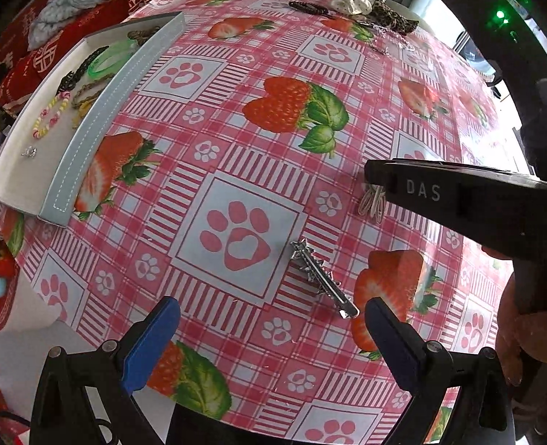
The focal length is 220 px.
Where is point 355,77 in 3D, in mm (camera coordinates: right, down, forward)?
(90, -162, 200)

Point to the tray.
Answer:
[83, 138]

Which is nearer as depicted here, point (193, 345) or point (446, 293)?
point (193, 345)

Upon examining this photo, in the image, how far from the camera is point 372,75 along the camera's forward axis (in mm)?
207

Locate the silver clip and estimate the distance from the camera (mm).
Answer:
[321, 277], 137 mm

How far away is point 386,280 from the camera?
0.146 meters

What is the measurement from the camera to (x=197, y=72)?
183 mm

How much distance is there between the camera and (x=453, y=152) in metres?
0.190

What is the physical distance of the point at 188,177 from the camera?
0.154m

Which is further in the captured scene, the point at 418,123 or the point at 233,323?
the point at 418,123

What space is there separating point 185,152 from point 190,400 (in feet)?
0.602

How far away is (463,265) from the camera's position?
15.6cm

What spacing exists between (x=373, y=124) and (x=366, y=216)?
0.312 feet

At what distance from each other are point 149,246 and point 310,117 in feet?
0.536

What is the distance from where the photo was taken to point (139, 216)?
144 mm

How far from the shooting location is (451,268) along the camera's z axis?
0.505 feet

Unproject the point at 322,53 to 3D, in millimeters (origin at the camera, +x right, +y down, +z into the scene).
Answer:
(58, -203, 208)

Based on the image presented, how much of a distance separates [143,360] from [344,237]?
14.1 centimetres
